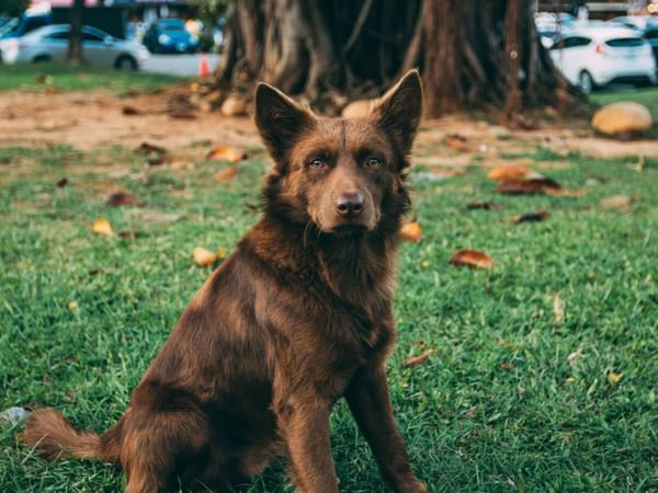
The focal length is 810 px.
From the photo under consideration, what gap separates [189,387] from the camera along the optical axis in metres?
2.83

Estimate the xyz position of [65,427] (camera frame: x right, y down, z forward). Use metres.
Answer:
(-1.00, 0.69, 3.07)

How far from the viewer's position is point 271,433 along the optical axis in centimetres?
292

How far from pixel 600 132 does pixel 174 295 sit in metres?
7.90

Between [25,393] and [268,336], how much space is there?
1396 mm

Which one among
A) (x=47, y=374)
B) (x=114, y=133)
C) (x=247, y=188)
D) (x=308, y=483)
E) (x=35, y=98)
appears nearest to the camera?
(x=308, y=483)

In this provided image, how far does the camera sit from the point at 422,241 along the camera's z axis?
18.3 feet

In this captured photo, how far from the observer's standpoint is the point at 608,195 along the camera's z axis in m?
7.00

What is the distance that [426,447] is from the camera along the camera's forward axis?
126 inches

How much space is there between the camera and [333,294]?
9.29 feet

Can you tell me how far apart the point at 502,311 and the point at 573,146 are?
6.13 m

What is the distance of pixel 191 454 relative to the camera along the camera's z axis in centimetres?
276

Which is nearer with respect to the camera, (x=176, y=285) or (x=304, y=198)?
(x=304, y=198)

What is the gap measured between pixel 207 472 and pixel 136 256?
2587 mm

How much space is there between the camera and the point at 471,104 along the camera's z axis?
1157 centimetres

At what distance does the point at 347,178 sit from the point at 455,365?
1.30 metres

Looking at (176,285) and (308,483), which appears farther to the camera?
(176,285)

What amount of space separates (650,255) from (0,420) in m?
3.90

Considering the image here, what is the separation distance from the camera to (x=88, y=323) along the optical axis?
4.20m

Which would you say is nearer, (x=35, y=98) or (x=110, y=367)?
(x=110, y=367)

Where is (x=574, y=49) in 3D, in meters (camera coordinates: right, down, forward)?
(7.08, -5.69, 23.33)

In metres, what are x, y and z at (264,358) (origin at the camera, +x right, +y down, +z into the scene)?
(-0.22, 0.39, 2.81)

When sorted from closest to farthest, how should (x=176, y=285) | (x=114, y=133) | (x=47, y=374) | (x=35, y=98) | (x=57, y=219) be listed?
(x=47, y=374) → (x=176, y=285) → (x=57, y=219) → (x=114, y=133) → (x=35, y=98)
